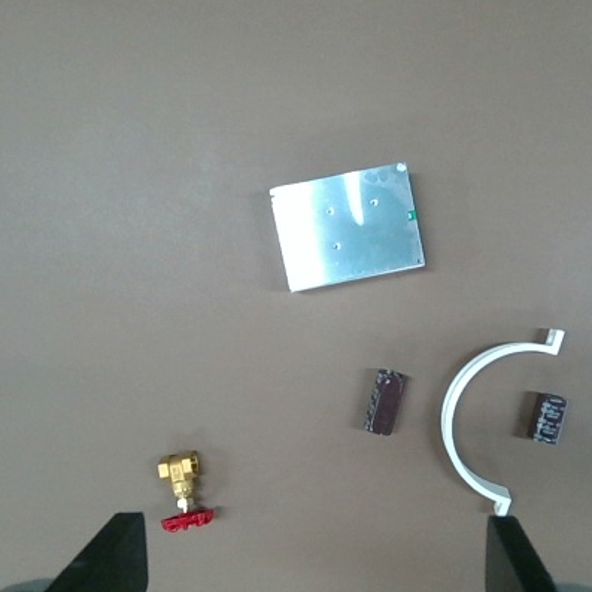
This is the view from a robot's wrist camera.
Estimate how much forward motion is left before the fingertips draw even with the metal plate seen at 349,228. (Unit: inches) Answer in JSON.
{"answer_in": 15.4}
What's the left-right separation from the fingertips to the metal plate seen at 349,228? (Unit: inches) Answer in JSON. Count left as positive.
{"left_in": -0.3}
